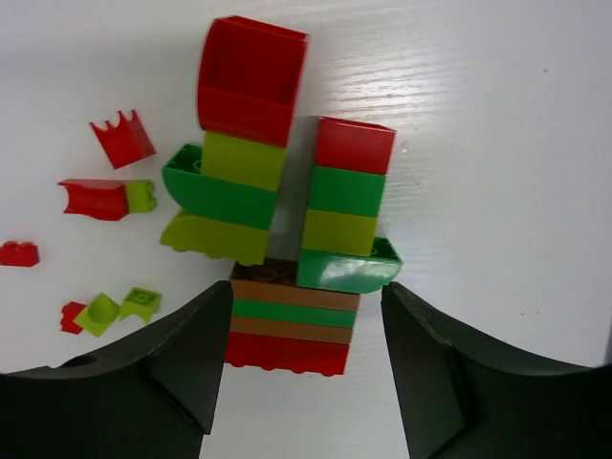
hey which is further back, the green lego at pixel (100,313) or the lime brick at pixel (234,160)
The green lego is farther.
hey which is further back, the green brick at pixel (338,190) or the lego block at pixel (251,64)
The green brick is farther.
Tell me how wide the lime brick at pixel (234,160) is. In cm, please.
It's about 1.8 centimetres across.
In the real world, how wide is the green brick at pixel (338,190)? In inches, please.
It measures about 0.7 inches.
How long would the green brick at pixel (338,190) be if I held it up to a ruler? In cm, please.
Maybe 3.1 centimetres.
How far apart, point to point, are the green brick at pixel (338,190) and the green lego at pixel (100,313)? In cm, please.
Just about 14.8 centimetres.
